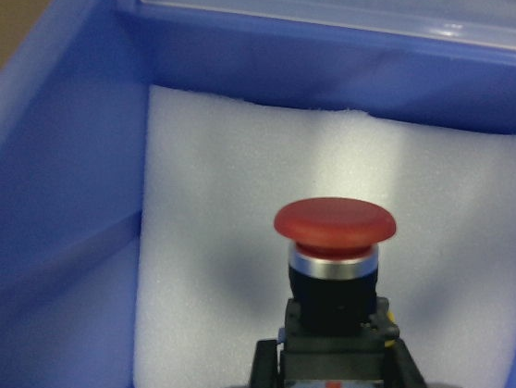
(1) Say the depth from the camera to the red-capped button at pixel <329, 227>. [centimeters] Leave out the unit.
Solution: 13.4
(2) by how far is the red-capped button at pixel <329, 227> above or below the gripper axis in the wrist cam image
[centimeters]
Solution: 5.5 up
